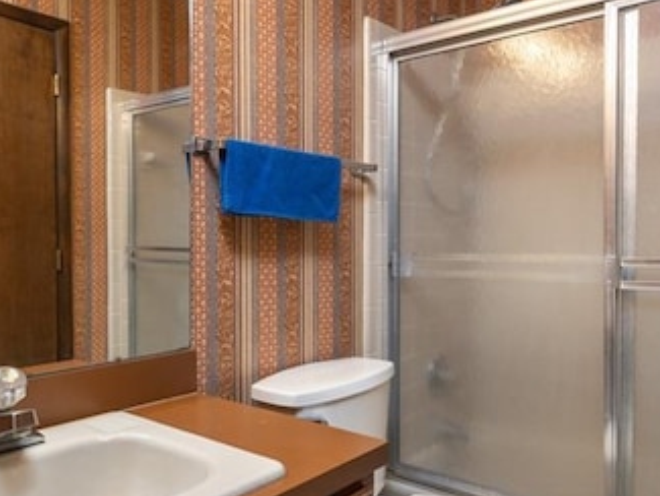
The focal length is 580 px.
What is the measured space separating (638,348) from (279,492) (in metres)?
1.19

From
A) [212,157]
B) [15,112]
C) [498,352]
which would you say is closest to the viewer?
[15,112]

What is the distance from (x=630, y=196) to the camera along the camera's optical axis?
5.04 ft

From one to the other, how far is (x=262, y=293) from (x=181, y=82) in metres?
0.54

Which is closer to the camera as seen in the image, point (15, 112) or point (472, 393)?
point (15, 112)

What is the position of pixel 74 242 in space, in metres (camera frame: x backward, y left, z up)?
(-1.12, 0.49, 0.01)

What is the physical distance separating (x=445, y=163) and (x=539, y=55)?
17.0 inches

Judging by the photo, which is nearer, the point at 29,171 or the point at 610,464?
the point at 29,171

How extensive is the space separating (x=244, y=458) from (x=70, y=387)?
0.41 metres

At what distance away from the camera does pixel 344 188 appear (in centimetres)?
179

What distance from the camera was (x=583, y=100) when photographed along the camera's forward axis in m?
1.64

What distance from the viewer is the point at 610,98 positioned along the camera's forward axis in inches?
61.3

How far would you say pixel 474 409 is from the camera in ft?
6.13

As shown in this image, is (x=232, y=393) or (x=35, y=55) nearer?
(x=35, y=55)

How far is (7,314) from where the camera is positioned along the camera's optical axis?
1023 mm

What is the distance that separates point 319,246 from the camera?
1669 millimetres

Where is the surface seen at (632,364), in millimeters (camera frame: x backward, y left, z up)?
(-1547, -819, -317)

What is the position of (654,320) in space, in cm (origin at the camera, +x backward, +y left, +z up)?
(-152, -86, -19)

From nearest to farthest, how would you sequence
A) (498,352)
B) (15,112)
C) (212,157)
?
(15,112), (212,157), (498,352)

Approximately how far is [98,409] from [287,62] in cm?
97

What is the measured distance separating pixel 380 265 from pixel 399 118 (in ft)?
1.62

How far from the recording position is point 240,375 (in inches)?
55.4

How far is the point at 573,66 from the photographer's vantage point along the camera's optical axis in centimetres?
164
